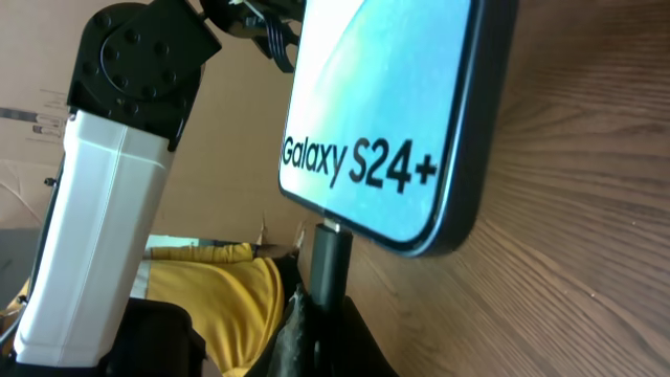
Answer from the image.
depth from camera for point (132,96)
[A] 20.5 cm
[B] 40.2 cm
[A]
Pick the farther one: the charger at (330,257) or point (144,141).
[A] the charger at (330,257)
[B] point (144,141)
[B]
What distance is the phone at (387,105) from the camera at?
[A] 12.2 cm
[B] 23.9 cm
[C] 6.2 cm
[C]
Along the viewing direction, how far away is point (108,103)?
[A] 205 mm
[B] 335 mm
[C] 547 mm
[A]
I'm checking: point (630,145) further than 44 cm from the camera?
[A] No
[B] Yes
[A]
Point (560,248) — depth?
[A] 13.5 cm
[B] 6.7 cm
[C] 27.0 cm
[C]
